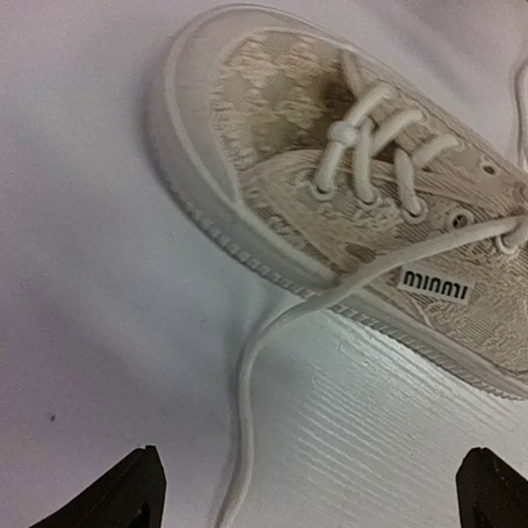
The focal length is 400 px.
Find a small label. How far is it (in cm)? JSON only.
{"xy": [417, 279], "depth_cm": 12.6}
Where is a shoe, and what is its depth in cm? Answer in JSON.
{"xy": [338, 182], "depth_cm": 12.9}
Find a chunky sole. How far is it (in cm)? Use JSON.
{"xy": [216, 215], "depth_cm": 14.3}
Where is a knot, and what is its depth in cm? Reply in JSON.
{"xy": [342, 132], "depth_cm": 12.3}
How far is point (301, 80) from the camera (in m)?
0.140
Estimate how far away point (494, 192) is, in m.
0.116
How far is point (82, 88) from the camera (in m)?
0.162
